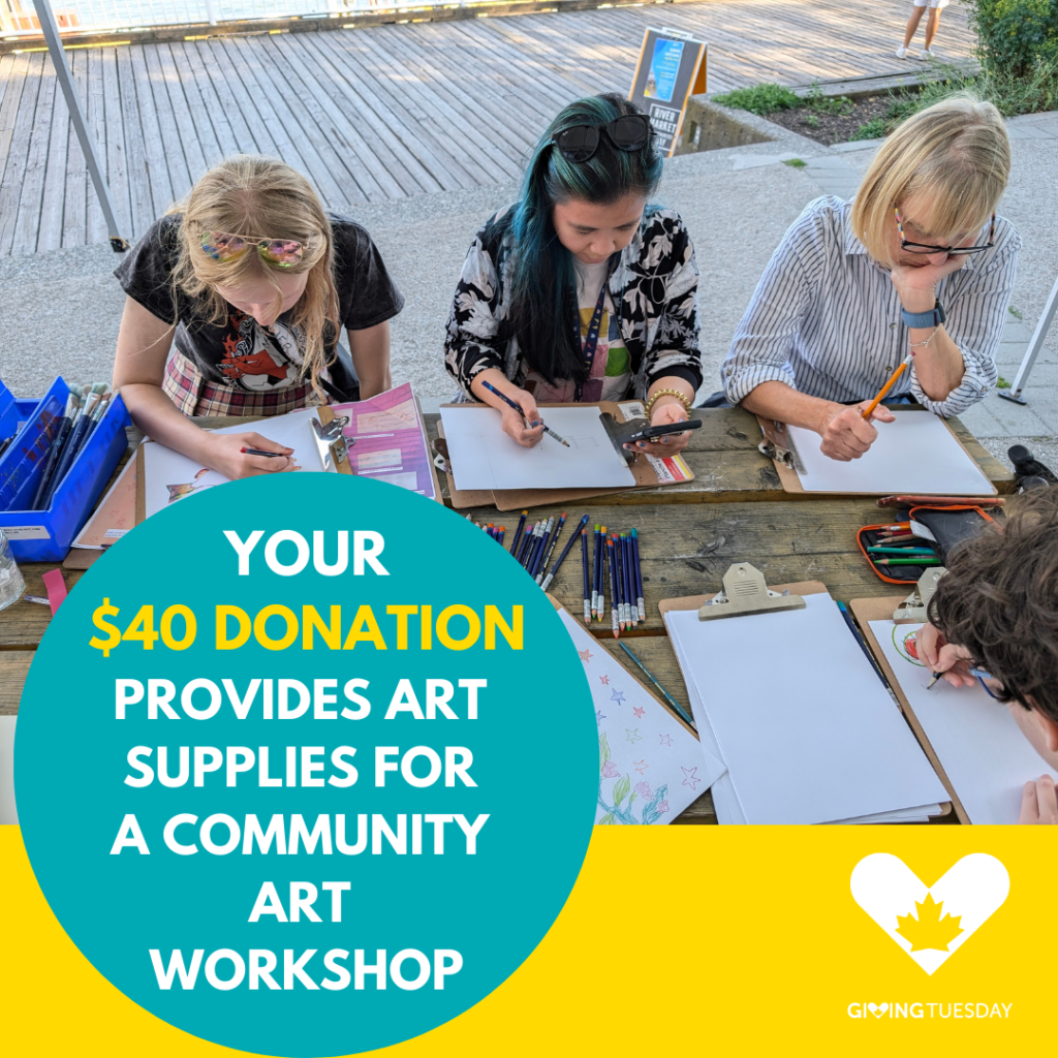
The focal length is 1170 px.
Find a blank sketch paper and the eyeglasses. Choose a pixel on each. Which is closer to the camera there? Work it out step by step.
Blank sketch paper: pixel (801, 716), depth: about 121.7 cm
Eyeglasses: pixel (246, 243), depth: about 144.7 cm
Compare the depths: 121.7 < 144.7
Closer to the camera: blank sketch paper
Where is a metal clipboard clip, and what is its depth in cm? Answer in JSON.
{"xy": [747, 596], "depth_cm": 132.0}
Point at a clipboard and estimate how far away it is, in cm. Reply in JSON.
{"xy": [878, 613], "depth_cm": 132.2}
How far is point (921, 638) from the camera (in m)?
1.267
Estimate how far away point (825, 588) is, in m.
1.346
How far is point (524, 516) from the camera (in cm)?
141.8
